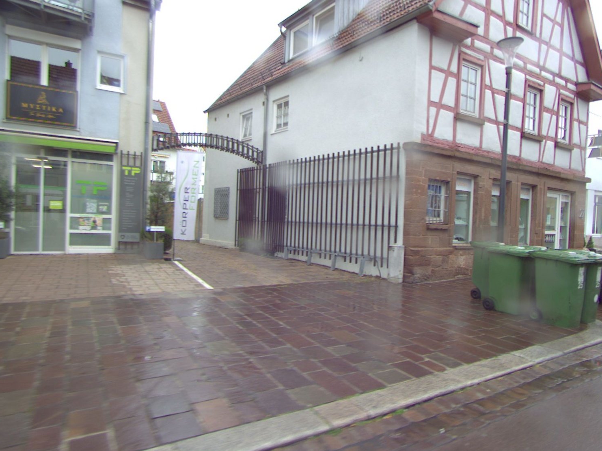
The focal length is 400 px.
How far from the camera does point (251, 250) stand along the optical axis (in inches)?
521

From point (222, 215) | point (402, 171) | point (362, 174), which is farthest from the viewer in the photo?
point (222, 215)

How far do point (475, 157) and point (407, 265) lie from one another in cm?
344

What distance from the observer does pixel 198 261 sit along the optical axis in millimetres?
10445

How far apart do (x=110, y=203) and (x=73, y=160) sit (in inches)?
58.9

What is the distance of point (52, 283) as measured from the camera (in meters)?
7.19

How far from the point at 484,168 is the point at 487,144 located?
0.65 meters

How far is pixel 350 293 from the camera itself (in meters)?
10.3

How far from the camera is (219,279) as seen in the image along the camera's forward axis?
828 centimetres

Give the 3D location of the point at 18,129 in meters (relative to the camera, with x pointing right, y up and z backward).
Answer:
(-7.39, 2.41, -10.36)

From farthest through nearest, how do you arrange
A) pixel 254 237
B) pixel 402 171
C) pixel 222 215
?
1. pixel 222 215
2. pixel 254 237
3. pixel 402 171

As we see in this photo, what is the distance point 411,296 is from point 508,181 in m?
4.80

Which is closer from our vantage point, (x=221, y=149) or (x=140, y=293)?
(x=140, y=293)

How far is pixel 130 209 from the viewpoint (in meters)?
11.7

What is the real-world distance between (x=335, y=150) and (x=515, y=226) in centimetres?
600

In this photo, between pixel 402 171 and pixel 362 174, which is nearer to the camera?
pixel 402 171

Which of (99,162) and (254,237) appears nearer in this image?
(99,162)

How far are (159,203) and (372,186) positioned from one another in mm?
5906

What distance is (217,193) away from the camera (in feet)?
54.7

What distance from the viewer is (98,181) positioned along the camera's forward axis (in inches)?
454

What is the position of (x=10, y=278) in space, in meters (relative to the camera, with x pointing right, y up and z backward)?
(-5.44, -0.95, -7.43)

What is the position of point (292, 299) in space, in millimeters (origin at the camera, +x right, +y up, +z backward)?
(-247, -2159, -12117)

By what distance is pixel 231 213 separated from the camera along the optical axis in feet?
50.9
